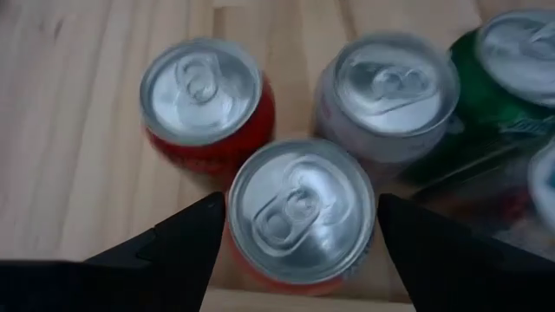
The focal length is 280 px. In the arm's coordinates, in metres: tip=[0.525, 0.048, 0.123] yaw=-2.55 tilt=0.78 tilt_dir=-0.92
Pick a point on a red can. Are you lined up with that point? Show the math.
Red can: at (298, 216)
Where the gripper would land, going straight down: (305, 207)
Offset right in the image ≈ -0.003 m
Offset up in the image ≈ -0.004 m
Image right, in the arm's axes = (cos(yaw), sin(yaw)) = (cos(-2.55), sin(-2.55)) = (-0.830, -0.558)
Image up, in the arm's axes = (-sin(yaw), cos(yaw)) = (0.558, -0.830)
Move = offset right * image right + offset up * image up = -0.003 * (-0.830, -0.558) + (-0.004) * (0.558, -0.830) = (0.000, 0.005) m
New position = tip + move = (0.525, 0.048) + (0.000, 0.005) = (0.525, 0.053) m
Length of the move = sqrt(0.000^2 + 0.005^2) = 0.005 m
Lined up (within 0.02 m)? 0.005 < 0.02, so yes
